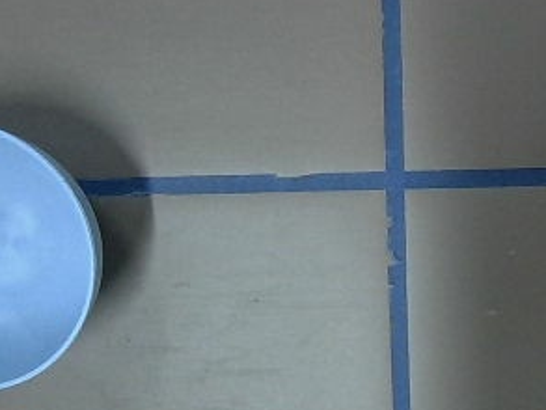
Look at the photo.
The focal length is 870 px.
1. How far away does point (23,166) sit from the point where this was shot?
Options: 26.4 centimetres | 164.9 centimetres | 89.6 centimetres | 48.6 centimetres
48.6 centimetres
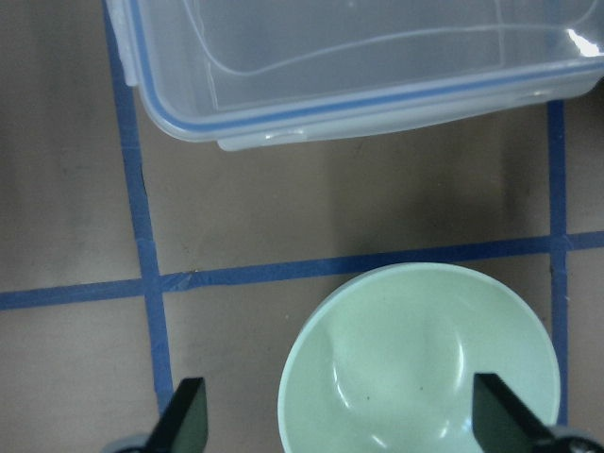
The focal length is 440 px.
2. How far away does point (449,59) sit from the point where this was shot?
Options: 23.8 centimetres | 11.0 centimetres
23.8 centimetres
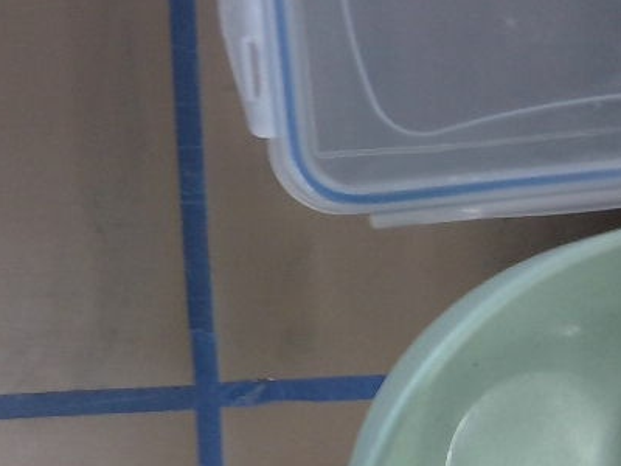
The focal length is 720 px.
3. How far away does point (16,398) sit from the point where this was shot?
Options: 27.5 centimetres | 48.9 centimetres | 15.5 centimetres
27.5 centimetres
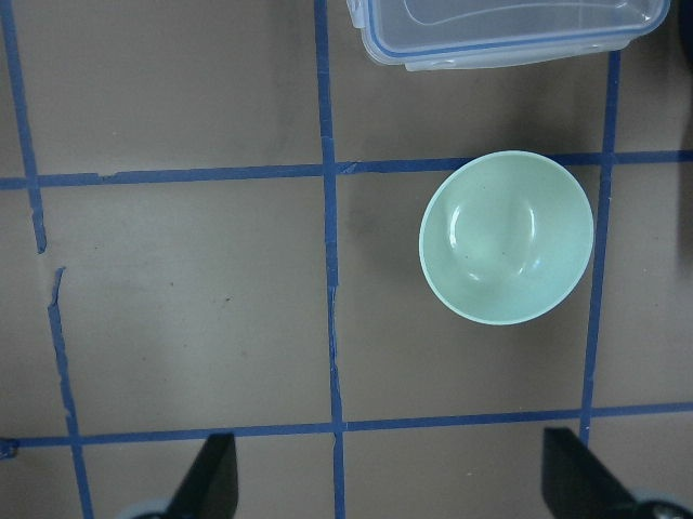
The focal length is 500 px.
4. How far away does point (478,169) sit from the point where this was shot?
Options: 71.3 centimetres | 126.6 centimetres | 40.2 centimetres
40.2 centimetres
